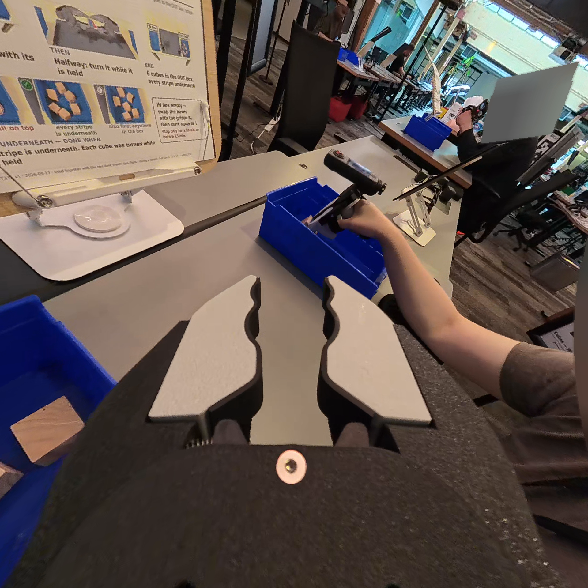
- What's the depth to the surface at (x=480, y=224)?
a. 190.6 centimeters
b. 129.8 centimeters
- a
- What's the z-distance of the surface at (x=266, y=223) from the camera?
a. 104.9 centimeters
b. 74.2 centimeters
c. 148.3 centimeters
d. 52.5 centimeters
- d
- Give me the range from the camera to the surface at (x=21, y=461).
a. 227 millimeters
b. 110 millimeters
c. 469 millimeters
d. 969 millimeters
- a
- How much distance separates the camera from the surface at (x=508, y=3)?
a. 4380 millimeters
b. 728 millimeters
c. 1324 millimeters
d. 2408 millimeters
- a
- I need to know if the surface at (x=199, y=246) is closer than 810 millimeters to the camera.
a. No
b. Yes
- b
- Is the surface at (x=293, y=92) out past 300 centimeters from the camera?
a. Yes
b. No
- b
